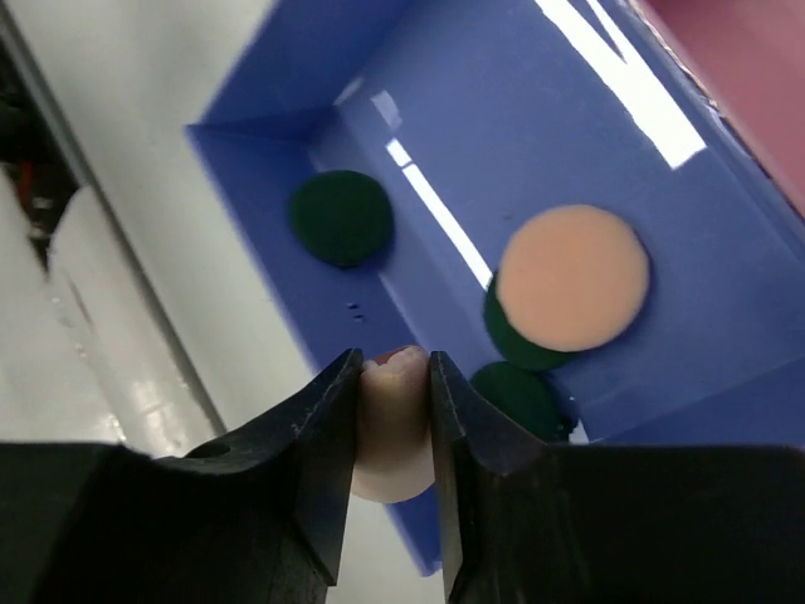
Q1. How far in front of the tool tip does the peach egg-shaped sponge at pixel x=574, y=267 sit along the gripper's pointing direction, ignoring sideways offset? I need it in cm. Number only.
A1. 5.3

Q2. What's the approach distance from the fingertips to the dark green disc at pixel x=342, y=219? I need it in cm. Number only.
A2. 10.8

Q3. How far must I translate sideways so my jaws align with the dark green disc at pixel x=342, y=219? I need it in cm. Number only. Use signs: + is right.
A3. -3.0

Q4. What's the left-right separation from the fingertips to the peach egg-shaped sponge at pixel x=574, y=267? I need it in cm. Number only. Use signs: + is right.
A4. 6.9

